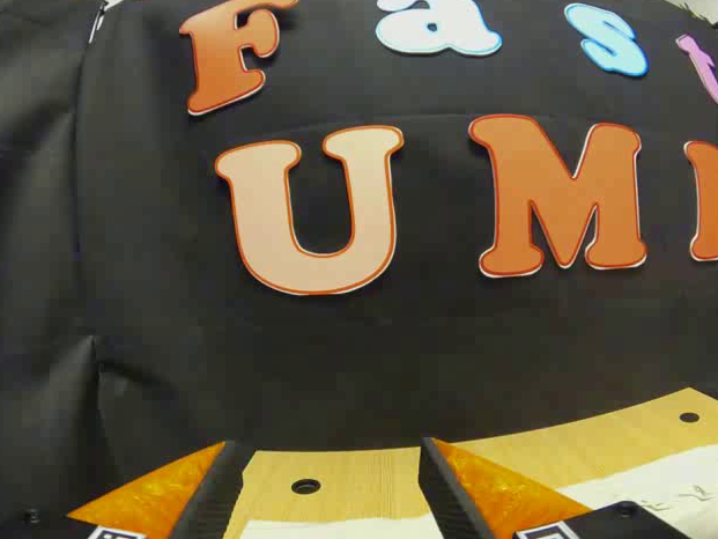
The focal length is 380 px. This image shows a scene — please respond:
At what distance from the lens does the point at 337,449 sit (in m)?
0.714

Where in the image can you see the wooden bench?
[350, 480]

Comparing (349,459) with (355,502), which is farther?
(349,459)

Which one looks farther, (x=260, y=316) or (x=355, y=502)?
(x=260, y=316)

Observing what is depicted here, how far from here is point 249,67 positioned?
0.628 metres

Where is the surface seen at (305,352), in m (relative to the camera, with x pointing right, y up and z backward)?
(-0.100, -0.179, -0.684)

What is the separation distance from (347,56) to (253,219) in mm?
412

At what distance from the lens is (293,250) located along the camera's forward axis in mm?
659

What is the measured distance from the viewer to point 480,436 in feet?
2.256

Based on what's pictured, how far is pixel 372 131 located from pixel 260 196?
0.244m

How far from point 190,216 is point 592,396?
95.9 cm

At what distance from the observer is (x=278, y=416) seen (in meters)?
0.707

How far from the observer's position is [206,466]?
0.109 m

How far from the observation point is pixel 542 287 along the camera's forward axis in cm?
63.8

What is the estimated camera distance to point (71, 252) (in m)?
0.564

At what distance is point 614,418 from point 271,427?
0.835 metres

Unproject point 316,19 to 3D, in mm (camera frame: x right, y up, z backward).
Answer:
(-72, 601, -607)
